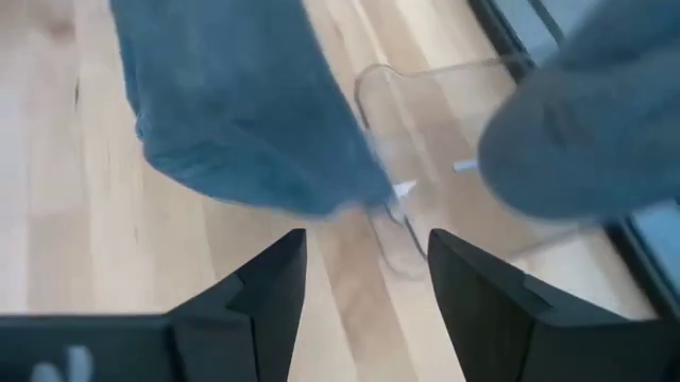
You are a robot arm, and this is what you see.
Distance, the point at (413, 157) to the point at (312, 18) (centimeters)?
22
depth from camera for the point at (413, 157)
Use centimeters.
36
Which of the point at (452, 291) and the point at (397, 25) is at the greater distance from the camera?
point at (397, 25)
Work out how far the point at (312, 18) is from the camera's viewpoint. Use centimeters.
42
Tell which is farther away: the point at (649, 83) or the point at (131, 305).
point at (131, 305)
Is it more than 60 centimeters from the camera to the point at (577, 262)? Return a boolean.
false
